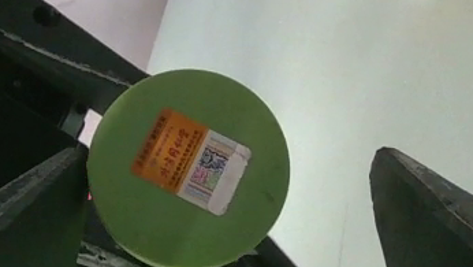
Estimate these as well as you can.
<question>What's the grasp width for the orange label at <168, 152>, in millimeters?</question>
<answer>12 mm</answer>
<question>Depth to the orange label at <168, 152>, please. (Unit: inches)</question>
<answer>5.5 in</answer>
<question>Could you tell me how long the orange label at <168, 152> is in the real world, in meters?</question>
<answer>0.017 m</answer>
